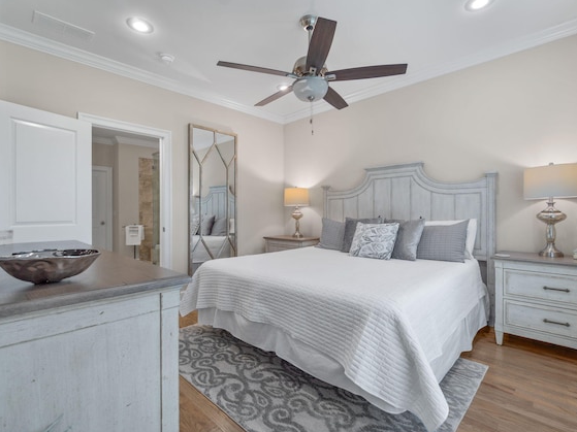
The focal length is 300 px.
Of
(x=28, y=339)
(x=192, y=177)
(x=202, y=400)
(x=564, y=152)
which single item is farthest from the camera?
(x=192, y=177)

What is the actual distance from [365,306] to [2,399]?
1.36m

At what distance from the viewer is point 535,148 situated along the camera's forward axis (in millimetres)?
2694

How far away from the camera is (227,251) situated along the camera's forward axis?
4.31 metres

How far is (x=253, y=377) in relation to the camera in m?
1.98

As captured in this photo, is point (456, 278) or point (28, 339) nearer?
point (28, 339)

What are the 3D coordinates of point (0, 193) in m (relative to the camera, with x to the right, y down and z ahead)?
(-2.28, -0.18, 2.42)

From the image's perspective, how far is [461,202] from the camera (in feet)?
10.1

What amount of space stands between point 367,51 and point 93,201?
5.03 metres

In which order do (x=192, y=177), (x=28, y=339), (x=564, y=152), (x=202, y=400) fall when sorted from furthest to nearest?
(x=192, y=177) → (x=564, y=152) → (x=202, y=400) → (x=28, y=339)

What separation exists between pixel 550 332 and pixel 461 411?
1218 millimetres

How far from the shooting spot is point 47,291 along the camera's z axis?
0.74 m

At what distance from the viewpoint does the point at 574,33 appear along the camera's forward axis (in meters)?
2.50

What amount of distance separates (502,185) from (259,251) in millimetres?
3248

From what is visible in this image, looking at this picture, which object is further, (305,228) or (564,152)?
(305,228)

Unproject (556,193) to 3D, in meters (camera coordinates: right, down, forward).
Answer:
(2.09, -0.18, 2.27)

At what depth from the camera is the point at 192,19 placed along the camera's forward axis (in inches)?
97.8

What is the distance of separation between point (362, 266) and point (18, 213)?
287 cm

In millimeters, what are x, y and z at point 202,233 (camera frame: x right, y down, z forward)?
(-1135, 234, 3998)

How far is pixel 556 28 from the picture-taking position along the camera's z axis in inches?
99.9

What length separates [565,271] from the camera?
2166 millimetres

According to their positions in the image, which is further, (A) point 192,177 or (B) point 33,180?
(A) point 192,177

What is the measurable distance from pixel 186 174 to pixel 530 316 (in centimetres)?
377
